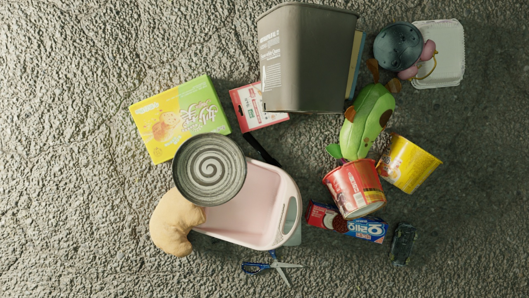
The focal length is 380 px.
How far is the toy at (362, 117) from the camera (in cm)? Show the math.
Edge pixels: (376, 60), (331, 156)
Real size: about 25.5 cm
Size in the image = sqrt((376 - 331)^2 + (156 - 60)^2) = 106 px
Depth = focal length * real size / size in the image = 380 * 25.5 / 106 = 91.4 cm
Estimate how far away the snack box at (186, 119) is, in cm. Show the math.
Edge pixels: (140, 136), (220, 102)
Real size: about 21.5 cm
Size in the image = sqrt((220 - 140)^2 + (136 - 102)^2) = 87 px
Depth = focal length * real size / size in the image = 380 * 21.5 / 87 = 93.9 cm
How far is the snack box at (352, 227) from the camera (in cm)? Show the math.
Edge pixels: (306, 210), (386, 233)
Real size: about 21.6 cm
Size in the image = sqrt((386 - 306)^2 + (233 - 210)^2) = 83 px
Depth = focal length * real size / size in the image = 380 * 21.6 / 83 = 98.9 cm
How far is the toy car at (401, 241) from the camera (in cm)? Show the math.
Edge pixels: (408, 223), (395, 265)
Real size: about 11.7 cm
Size in the image = sqrt((408 - 395)^2 + (265 - 223)^2) = 44 px
Depth = focal length * real size / size in the image = 380 * 11.7 / 44 = 101.0 cm
